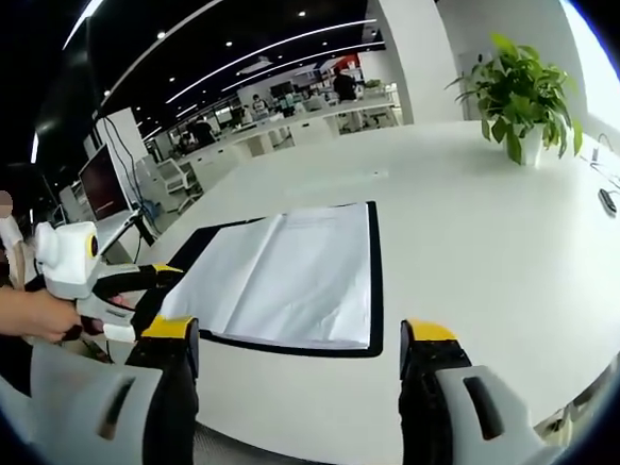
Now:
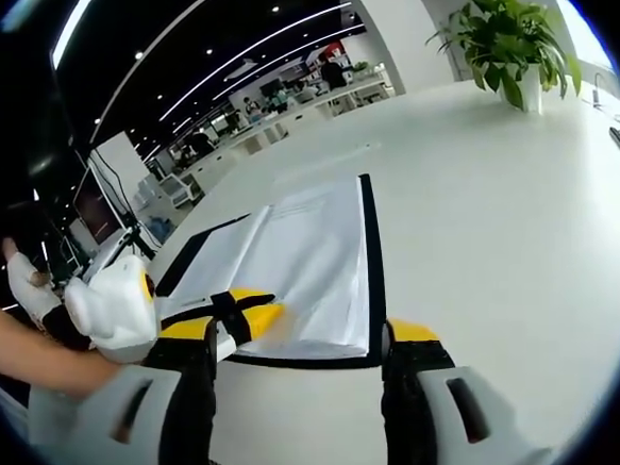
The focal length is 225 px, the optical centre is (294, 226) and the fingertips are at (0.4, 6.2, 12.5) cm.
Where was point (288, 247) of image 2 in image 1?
[300, 256]
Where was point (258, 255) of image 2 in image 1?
[273, 259]
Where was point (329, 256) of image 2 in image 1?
[337, 269]
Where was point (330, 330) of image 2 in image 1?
[337, 327]
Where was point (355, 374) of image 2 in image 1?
[357, 362]
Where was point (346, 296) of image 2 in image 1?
[351, 302]
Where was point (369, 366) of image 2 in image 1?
[369, 356]
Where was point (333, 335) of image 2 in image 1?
[339, 331]
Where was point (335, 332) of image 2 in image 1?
[341, 329]
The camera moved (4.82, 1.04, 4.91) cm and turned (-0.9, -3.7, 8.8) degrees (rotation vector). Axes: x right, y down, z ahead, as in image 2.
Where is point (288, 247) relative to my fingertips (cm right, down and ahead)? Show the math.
Same point in image 1: (300, 256)
Lens distortion: small
Corrected for the turn = (300, 256) rotated by (0.9, 3.7, -8.8) degrees = (319, 250)
Parallax in x = 319 - 288 = 31 px
Pixels from centre = 319 - 294 = 25 px
Depth = (focal length × move right - pixels from centre × move ahead) / parallax = (225 × 4.82 - 25 × 4.91) / 31 = (1084.5 - 122.75) / 31 = 961.75 / 31 = 31.0 cm
Right of the camera = (x - centre x) × depth / focal length = (288 - 294) × 31.0 / 225 = -0.8 cm
Down from the camera = (y - centre y) × depth / focal length = (247 - 226) × 31.0 / 225 = 2.9 cm
Offset = (right, down, depth) - fingertips = (-0.8, 2.9, 31.0) - (0.4, 6.2, 12.5) = (-1.2, -3.3, 18.5) cm
Would the fingertips close on that exact spot? no
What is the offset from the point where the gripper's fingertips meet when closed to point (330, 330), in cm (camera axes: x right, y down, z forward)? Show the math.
Same point in image 1: (337, 327)
Lens distortion: too large to triangulate
Estimated depth ≈ 17.1 cm
Right of the camera ≈ 3.0 cm
Down from the camera ≈ 8.7 cm
Offset = (right, down, depth) - fingertips = (3.0, 8.7, 17.1) - (0.4, 6.2, 12.5) = (2.6, 2.5, 4.6) cm
Would the fingertips close on that exact spot? no
